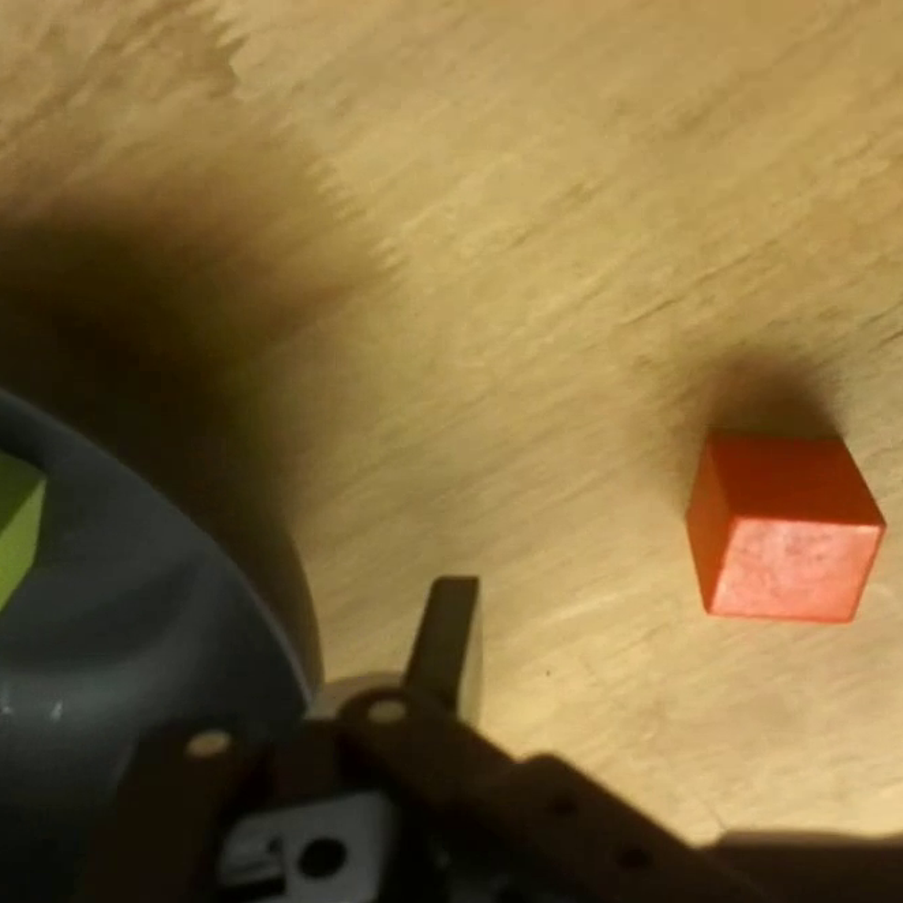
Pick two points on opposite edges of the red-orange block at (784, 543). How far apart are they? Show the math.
Physical size ≈ 4.1 cm
Edge pixels: (781, 618), (790, 439)
Size in pixels = √((790 - 781)² + (618 - 439)²) = 179 px
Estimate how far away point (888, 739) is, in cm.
28.5
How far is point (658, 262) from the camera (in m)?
0.20
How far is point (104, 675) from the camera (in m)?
0.26
